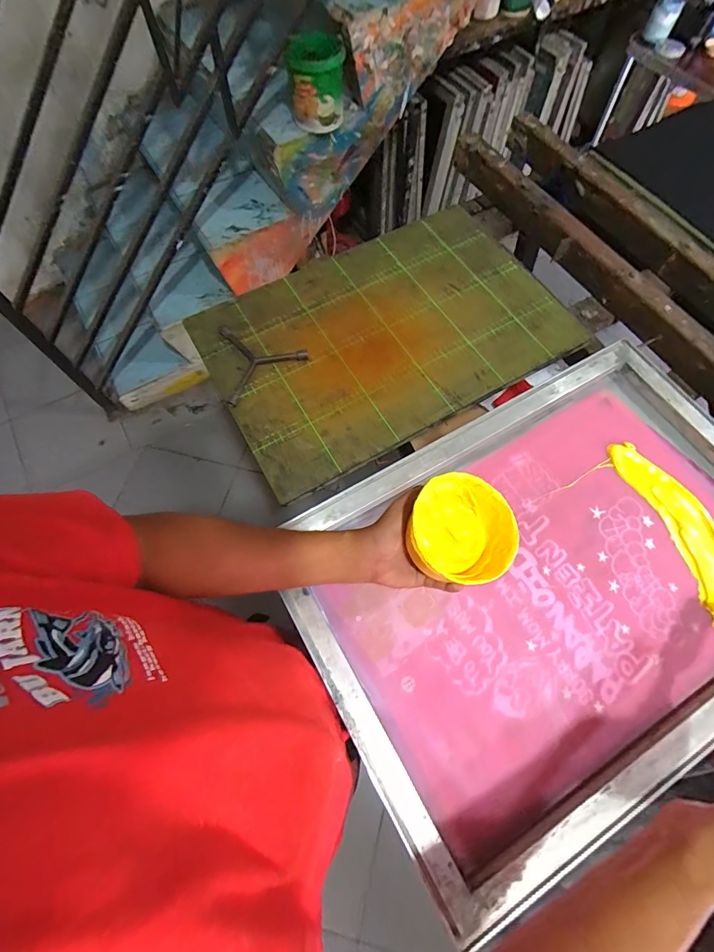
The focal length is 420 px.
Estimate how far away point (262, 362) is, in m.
0.676
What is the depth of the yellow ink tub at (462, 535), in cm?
44.2
